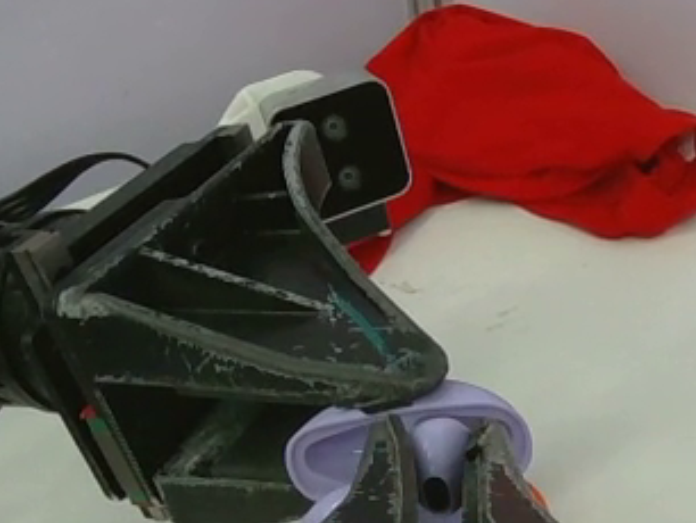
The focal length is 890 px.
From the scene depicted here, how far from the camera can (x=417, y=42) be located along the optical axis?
689 millimetres

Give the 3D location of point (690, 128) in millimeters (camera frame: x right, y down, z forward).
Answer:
(213, -83, 540)

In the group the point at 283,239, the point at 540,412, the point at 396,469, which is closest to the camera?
the point at 396,469

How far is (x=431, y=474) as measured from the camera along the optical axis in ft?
0.373

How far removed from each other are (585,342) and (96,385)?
0.318 metres

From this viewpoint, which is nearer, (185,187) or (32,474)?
(185,187)

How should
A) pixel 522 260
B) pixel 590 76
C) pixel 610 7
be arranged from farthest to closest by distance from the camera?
1. pixel 610 7
2. pixel 590 76
3. pixel 522 260

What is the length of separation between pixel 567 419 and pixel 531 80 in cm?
28.0

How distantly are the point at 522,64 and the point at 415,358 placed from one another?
0.490 meters

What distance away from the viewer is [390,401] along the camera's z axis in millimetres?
165

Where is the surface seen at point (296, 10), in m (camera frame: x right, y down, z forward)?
(-0.040, -0.209, 0.773)

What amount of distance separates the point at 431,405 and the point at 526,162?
17.23 inches

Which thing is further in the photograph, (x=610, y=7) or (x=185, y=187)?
(x=610, y=7)

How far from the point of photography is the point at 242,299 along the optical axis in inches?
7.72

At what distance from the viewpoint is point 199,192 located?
22.4cm

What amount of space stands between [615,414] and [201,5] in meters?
0.484

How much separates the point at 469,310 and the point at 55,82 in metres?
0.378

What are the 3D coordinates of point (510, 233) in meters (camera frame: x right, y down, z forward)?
(0.104, -0.018, 0.563)

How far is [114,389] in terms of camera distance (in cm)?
20.0

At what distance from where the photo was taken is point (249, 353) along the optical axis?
177 millimetres

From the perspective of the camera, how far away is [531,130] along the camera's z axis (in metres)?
0.584

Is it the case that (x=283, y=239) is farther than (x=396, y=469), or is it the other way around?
(x=283, y=239)

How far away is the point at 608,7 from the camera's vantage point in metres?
0.656
